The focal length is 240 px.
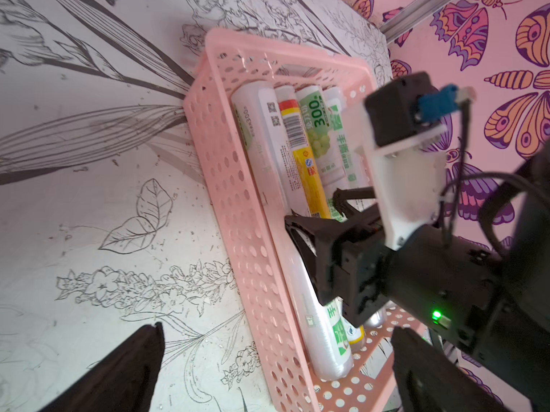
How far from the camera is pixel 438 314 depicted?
0.433 ft

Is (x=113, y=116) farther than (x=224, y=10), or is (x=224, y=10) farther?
(x=224, y=10)

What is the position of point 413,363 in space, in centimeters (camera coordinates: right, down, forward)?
(4.4, 4.7, 7.8)

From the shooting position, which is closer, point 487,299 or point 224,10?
point 487,299

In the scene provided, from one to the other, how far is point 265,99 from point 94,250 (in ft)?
0.605

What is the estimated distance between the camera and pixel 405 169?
0.137 m

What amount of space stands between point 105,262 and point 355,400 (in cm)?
25.1

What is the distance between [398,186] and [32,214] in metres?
0.232

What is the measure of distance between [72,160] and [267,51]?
171 mm

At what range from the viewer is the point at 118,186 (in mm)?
195

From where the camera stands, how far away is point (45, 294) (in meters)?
0.161

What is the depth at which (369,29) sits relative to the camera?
53.6cm

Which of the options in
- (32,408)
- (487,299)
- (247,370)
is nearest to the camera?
(487,299)

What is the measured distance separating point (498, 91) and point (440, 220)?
51.9 cm

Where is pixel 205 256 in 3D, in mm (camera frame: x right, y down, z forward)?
(-65, 44, 230)

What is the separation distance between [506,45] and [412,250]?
575 millimetres

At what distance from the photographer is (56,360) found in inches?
6.31

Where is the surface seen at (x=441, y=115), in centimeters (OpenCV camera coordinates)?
(8.3, -4.2, 12.0)

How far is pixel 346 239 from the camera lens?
16.2 centimetres

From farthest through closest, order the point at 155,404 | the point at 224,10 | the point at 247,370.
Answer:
the point at 224,10 → the point at 247,370 → the point at 155,404

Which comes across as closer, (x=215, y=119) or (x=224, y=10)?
(x=215, y=119)

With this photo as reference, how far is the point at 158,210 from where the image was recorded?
0.692ft

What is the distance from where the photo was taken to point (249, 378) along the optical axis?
0.240m
